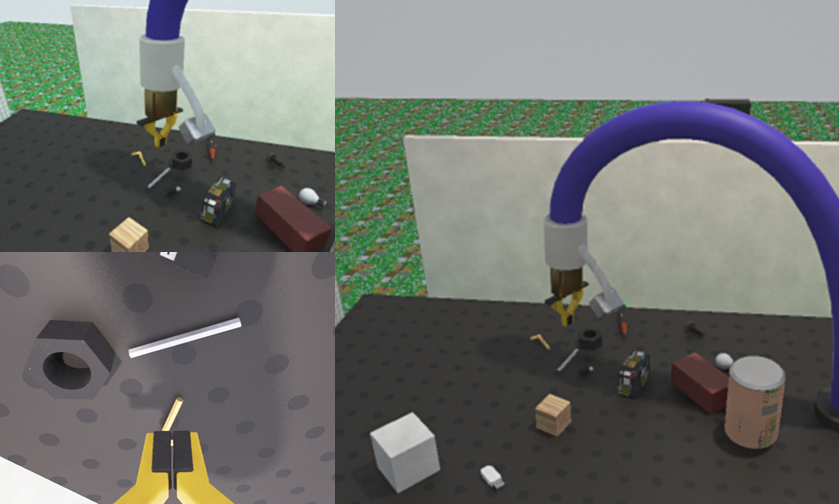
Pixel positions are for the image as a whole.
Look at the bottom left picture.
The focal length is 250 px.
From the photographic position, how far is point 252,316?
0.139 meters

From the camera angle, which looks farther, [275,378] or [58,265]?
[275,378]

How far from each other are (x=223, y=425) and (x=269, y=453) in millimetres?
59

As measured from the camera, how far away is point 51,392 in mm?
141

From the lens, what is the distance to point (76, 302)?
13.2 cm

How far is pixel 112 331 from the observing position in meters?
0.142

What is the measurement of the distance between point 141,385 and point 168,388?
1.7 centimetres

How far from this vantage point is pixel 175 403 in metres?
0.174

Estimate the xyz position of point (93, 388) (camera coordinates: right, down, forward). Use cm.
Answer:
(-4.1, 0.6, 14.0)

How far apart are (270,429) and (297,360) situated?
2.58 inches

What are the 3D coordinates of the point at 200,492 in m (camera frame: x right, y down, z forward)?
(0.010, 0.034, 0.073)

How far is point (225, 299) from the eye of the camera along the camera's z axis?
133mm

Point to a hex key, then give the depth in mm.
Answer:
[172, 415], 178 mm

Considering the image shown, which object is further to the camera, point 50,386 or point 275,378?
point 275,378

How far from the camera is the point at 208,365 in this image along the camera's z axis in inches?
6.23

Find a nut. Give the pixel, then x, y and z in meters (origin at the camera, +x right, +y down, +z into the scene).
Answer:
[62, 373], at (-0.061, -0.002, 0.147)

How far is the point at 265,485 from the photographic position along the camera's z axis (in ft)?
0.824

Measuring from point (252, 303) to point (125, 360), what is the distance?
0.261ft
